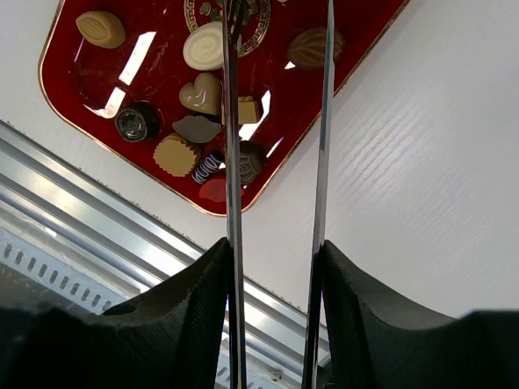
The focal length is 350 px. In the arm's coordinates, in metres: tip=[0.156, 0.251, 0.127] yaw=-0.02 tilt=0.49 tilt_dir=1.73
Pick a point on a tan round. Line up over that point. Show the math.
Tan round: pixel (177, 155)
Where the gripper would land: (292, 167)
Gap right in the image ≈ -0.078 m
Gap up in the image ≈ 0.012 m
Image right, in the arm's axes = (cos(yaw), sin(yaw)) = (cos(-0.02), sin(-0.02)) = (1.000, -0.020)
Image up, in the arm's axes = (-sin(yaw), cos(yaw)) = (0.020, 1.000)
Move = gap right * image right + gap up * image up = -0.078 * (1.000, -0.020) + 0.012 * (0.020, 1.000) = (-0.078, 0.014) m
Goal = tip + move = (0.156, 0.251) + (-0.078, 0.014) = (0.078, 0.265) m
Distance to move = sqrt((-0.078)^2 + 0.014^2) = 0.079 m
Lined up before moving (within 0.02 m)? 0.079 >= 0.02, so no
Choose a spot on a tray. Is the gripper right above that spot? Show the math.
Tray: pixel (85, 90)
Where the gripper would land: (292, 167)
Gap right in the image ≈ -0.147 m
Gap up in the image ≈ 0.055 m
Image right, in the arm's axes = (cos(yaw), sin(yaw)) = (cos(-0.02), sin(-0.02)) = (1.000, -0.020)
Image up, in the arm's axes = (-sin(yaw), cos(yaw)) = (0.020, 1.000)
Move = gap right * image right + gap up * image up = -0.147 * (1.000, -0.020) + 0.055 * (0.020, 1.000) = (-0.146, 0.058) m
Goal = tip + move = (0.156, 0.251) + (-0.146, 0.058) = (0.010, 0.309) m
Distance to move = sqrt((-0.146)^2 + 0.058^2) = 0.157 m
Lined up (within 0.02 m)? 0.157 >= 0.02, so no
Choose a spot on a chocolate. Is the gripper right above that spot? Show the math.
Chocolate: pixel (136, 122)
Where the gripper would land: (292, 167)
Gap right in the image ≈ -0.107 m
Gap up in the image ≈ 0.035 m
Image right, in the arm's axes = (cos(yaw), sin(yaw)) = (cos(-0.02), sin(-0.02)) = (1.000, -0.020)
Image up, in the arm's axes = (-sin(yaw), cos(yaw)) = (0.020, 1.000)
Move = gap right * image right + gap up * image up = -0.107 * (1.000, -0.020) + 0.035 * (0.020, 1.000) = (-0.106, 0.037) m
Goal = tip + move = (0.156, 0.251) + (-0.106, 0.037) = (0.050, 0.288) m
Distance to move = sqrt((-0.106)^2 + 0.037^2) = 0.112 m
Lined up (within 0.02 m)? 0.112 >= 0.02, so no
